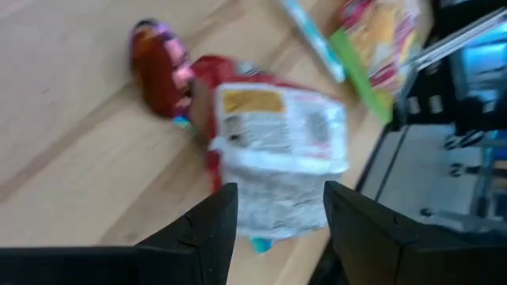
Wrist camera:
> To centre the wrapped candy seen at [158, 67] in view, should the wrist camera pan left or right?
left
> Suppose a camera move to centre the wrapped candy seen at [158, 67] is too large. Which side of centre will the wrapped candy seen at [158, 67] end up on, left or right?
right
